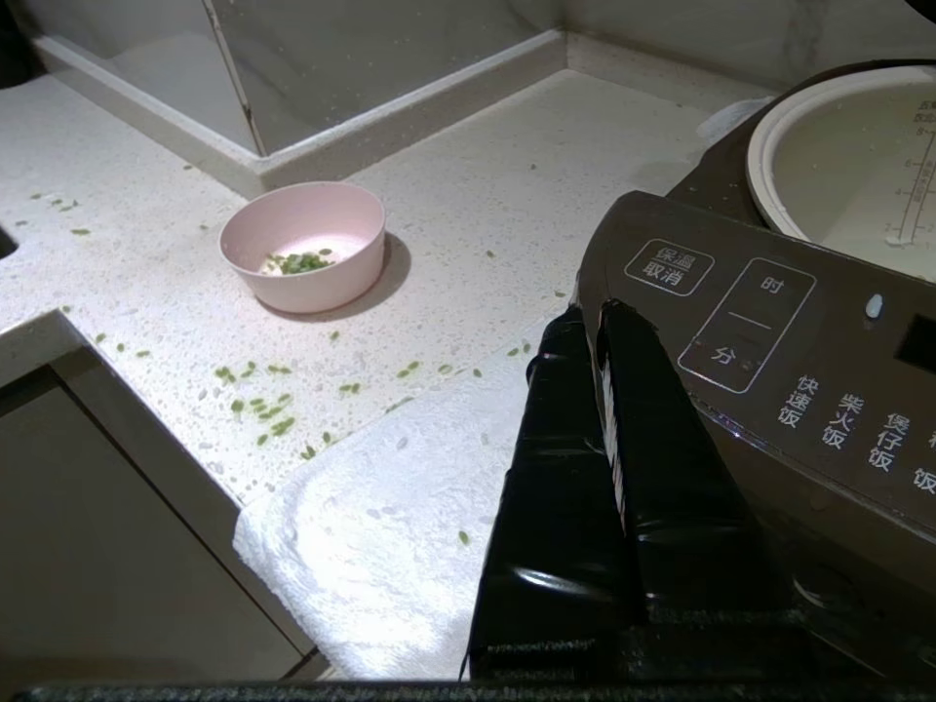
narrower than 200 mm, the bowl at [318, 220]?
A. Yes
B. No
=> A
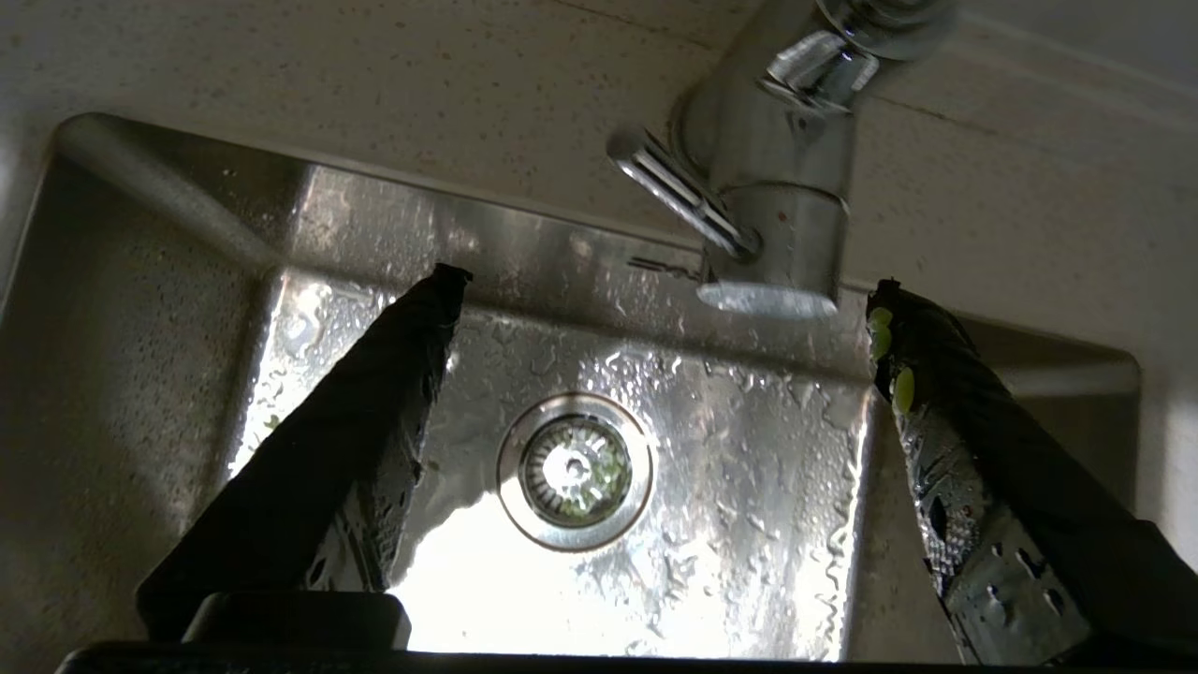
narrower than 160 mm, the sink drain at [576, 461]?
A. No
B. Yes
=> B
